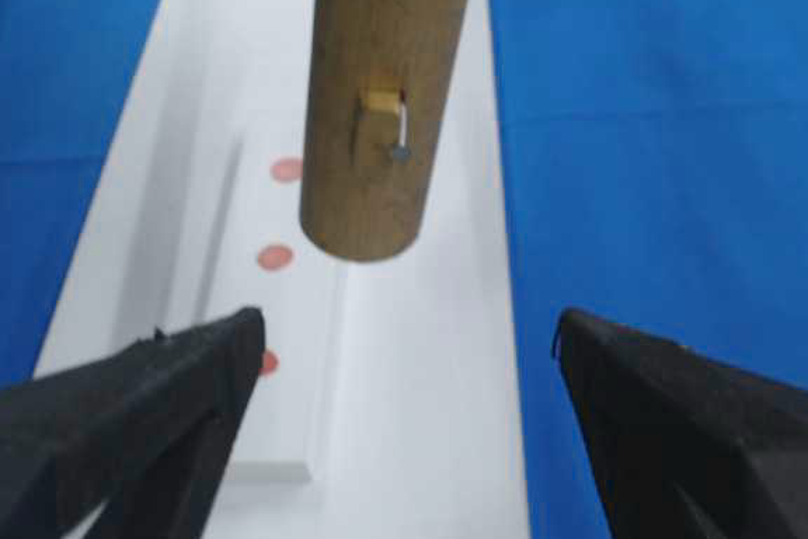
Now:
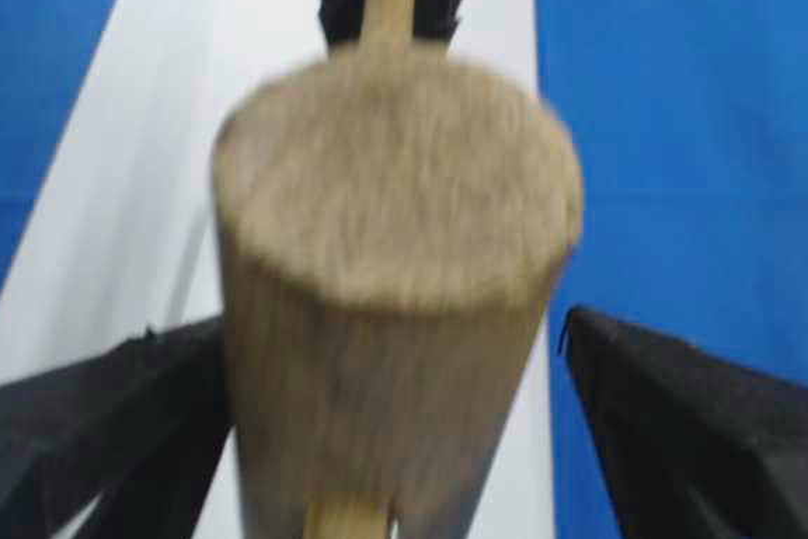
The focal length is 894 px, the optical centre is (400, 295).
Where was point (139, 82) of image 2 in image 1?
[183, 66]
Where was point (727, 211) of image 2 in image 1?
[648, 119]
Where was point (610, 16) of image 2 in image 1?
out of view
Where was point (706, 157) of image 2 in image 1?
[631, 85]
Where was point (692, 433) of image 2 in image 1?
on the gripper
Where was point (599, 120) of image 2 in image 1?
[547, 65]
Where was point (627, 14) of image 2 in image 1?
out of view
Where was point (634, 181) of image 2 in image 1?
[576, 105]
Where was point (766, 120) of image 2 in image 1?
[678, 55]
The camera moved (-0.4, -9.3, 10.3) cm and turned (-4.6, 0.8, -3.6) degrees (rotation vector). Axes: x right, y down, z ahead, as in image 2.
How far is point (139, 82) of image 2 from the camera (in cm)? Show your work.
Match in image 1: (183, 66)
Lens distortion: small
With the camera's turn undone = (183, 66) rotated by (4.6, -0.8, 3.6) degrees = (182, -27)
Parallax in y = -27 - 82 = -109 px
Pixels from centre = -27 - 295 = -322 px
Depth = (focal length × move down - pixels from centre × move ahead) / parallax = (894 × (-9.3) - (-322) × 10.3) / (-109) = (-8314.2 - (-3316.6)) / (-109) = -4997.6 / (-109) = 45.8 cm
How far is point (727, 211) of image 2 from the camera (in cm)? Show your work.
Match in image 1: (648, 119)
Lens distortion: small
With the camera's turn undone = (648, 119) rotated by (4.6, -0.8, 3.6) degrees = (652, 60)
Parallax in y = 60 - 211 = -151 px
Pixels from centre = 60 - 295 = -235 px
Depth = (focal length × move down - pixels from centre × move ahead) / parallax = (894 × (-9.3) - (-235) × 10.3) / (-151) = (-8314.2 - (-2420.5)) / (-151) = -5893.7 / (-151) = 39.0 cm
